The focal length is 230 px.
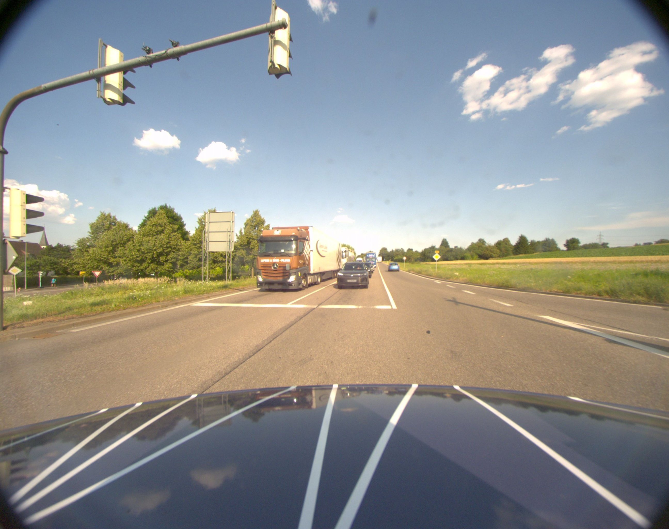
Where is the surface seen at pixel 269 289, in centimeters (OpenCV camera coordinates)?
(-345, 115, 1229)

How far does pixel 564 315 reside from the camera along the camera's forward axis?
689 cm

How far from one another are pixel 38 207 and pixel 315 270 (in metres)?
11.8

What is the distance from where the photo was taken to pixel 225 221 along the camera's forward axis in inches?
657

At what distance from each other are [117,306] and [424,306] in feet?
35.6

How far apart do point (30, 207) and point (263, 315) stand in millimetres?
6237

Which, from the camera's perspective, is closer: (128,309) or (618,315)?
(618,315)

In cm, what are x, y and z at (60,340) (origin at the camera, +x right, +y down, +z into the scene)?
(-653, 174, 558)

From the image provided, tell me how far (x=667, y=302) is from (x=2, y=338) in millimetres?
18222

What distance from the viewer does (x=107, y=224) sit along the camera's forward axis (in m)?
32.8

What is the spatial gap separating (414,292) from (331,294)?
4439 mm

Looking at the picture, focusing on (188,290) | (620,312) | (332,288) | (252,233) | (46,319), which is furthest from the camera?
(252,233)

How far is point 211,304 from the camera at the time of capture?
1008 centimetres

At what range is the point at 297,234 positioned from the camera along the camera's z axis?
13054 millimetres

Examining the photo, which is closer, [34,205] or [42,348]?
[42,348]

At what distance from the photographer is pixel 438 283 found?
17.5 m

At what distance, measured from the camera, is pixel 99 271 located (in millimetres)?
27193

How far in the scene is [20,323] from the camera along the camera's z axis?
241 inches

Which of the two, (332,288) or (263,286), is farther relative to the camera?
(332,288)

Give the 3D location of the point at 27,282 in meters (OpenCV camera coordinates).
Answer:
(-53.32, 2.73, 40.67)

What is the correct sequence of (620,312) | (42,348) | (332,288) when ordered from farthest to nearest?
1. (332,288)
2. (620,312)
3. (42,348)

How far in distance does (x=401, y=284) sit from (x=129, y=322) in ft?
47.9

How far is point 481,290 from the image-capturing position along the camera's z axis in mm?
12947
